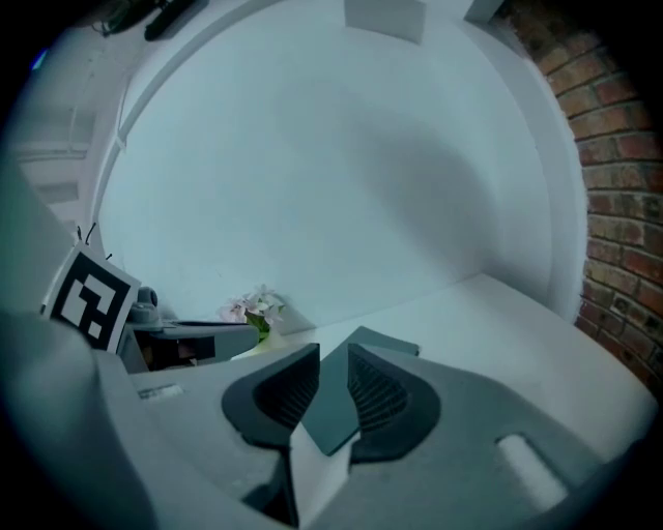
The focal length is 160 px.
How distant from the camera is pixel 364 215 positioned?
1.162ft

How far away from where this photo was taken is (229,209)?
392 mm

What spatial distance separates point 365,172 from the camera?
1.077ft

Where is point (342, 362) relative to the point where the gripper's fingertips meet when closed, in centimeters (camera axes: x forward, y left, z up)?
(17.8, -2.7, -14.4)

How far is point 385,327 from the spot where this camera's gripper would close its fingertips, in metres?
0.28

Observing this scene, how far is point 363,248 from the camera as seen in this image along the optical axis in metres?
0.37

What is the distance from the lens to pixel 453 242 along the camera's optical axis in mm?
339

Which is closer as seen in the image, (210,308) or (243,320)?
(243,320)

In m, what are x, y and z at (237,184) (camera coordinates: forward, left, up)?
(0.371, 0.264, 0.223)

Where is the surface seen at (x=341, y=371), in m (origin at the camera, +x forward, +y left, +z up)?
(0.266, -0.017, -0.204)

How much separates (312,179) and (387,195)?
0.18m

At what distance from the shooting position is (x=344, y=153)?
0.32 metres

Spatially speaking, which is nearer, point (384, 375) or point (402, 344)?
point (384, 375)

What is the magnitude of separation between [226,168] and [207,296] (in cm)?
44.4

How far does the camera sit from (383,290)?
393 millimetres

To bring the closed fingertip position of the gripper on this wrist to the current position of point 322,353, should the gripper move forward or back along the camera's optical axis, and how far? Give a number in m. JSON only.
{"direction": "forward", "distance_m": 0.230}

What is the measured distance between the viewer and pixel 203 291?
1.578ft

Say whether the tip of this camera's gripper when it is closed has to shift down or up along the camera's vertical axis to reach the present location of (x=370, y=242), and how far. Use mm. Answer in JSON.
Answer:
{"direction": "up", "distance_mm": 106}

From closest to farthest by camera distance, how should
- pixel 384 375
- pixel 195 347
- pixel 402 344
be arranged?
pixel 384 375, pixel 195 347, pixel 402 344

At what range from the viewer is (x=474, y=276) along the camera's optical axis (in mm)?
342

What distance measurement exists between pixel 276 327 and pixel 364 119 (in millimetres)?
630

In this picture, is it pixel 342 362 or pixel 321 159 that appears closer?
pixel 342 362

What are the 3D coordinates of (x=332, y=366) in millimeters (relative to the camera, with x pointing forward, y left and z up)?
(283, 1, -207)

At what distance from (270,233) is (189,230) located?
1.124 feet

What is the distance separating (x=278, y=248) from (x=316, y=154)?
257 millimetres

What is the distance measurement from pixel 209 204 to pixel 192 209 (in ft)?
0.30

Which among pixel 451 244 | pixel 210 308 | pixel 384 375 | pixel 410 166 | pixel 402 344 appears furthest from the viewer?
pixel 210 308
